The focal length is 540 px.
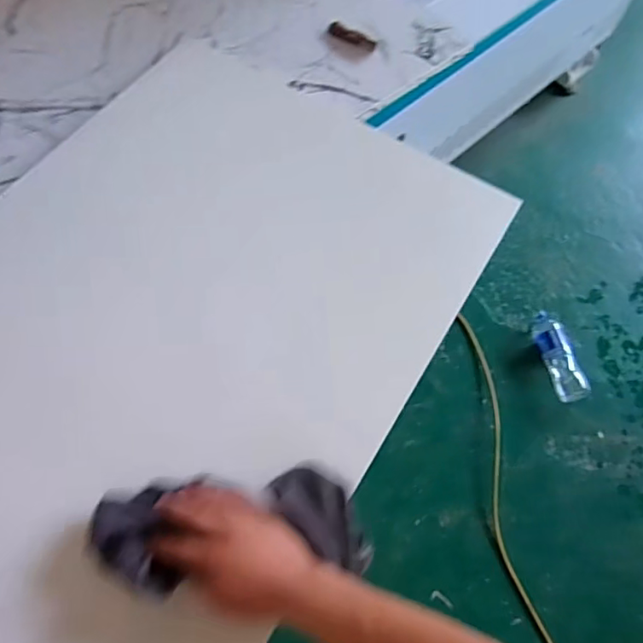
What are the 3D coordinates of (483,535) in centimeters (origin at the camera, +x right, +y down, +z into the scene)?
(44.0, 58.4, 142.0)

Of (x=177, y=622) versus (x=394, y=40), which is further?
(x=394, y=40)

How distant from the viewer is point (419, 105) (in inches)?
52.19

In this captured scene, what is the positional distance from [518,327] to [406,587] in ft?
2.839

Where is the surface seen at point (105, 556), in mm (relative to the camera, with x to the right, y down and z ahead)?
(-206, 225, 497)

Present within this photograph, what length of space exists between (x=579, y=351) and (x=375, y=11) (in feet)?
3.973

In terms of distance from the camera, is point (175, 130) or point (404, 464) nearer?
point (175, 130)

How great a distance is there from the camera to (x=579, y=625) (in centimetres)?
132.2

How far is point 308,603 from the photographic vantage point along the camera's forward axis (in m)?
0.445

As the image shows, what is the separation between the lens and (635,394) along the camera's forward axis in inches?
64.91

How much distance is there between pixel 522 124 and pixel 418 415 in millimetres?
1308

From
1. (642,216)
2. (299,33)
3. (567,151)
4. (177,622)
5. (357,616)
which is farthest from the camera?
(567,151)

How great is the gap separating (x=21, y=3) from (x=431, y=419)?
1315mm

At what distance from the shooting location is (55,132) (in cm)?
81.6

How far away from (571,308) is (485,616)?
1.002m

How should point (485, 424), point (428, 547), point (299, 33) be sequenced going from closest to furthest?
point (299, 33) → point (428, 547) → point (485, 424)

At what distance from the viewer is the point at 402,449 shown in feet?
4.938

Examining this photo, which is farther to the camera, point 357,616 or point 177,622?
point 177,622

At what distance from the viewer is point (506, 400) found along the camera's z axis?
163.9cm

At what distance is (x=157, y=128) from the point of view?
84.8cm

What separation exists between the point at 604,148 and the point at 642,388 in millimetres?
998

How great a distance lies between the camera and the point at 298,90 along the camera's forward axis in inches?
35.64

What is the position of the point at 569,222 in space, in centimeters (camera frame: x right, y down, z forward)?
(86.1, -33.6, 191.2)
